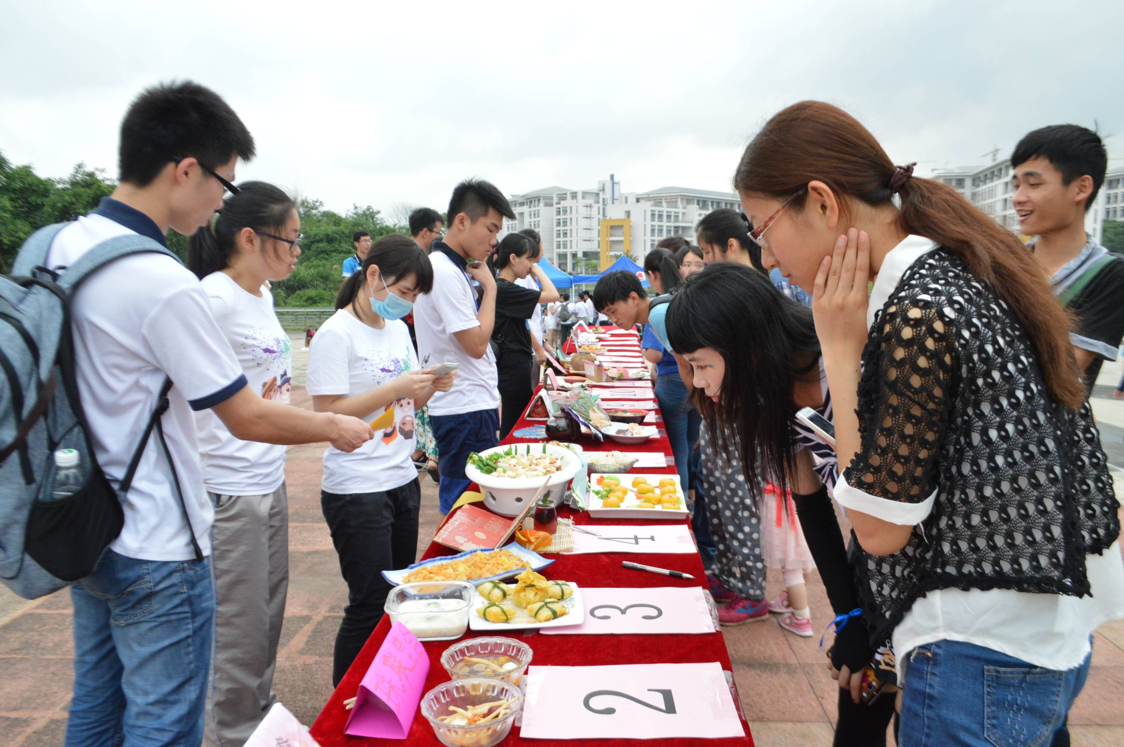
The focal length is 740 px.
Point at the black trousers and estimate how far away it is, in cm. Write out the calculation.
Location: (368, 556)
Opposite edges: (336, 684), (383, 491)
Span in pixels = sqrt((383 - 336)^2 + (684 - 491)^2) = 199 px
True span ≈ 51.1 cm
Depth = focal length * true span / span in pixels = 740 * 51.1 / 199 = 190.0 cm
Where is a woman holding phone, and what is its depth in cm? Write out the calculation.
Location: (372, 392)
Opposite edges: (338, 682), (382, 237)
Span in pixels = sqrt((382 - 338)^2 + (682 - 237)^2) = 447 px
True span ≈ 118.8 cm
Depth = focal length * true span / span in pixels = 740 * 118.8 / 447 = 196.7 cm
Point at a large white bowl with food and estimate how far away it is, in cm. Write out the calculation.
Location: (519, 485)
Opposite edges: (480, 486), (580, 463)
Span in pixels = sqrt((580 - 480)^2 + (486 - 463)^2) = 103 px
True span ≈ 25.6 cm
Depth = focal length * true span / span in pixels = 740 * 25.6 / 103 = 183.9 cm
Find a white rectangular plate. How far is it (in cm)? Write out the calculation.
Location: (526, 618)
Opposite edges: (469, 620), (584, 610)
Span in pixels = sqrt((584 - 469)^2 + (620 - 610)^2) = 115 px
True span ≈ 21.5 cm
Depth = focal length * true span / span in pixels = 740 * 21.5 / 115 = 138.3 cm
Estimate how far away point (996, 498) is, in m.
0.945
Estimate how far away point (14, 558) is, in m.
1.128
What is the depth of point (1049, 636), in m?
0.969
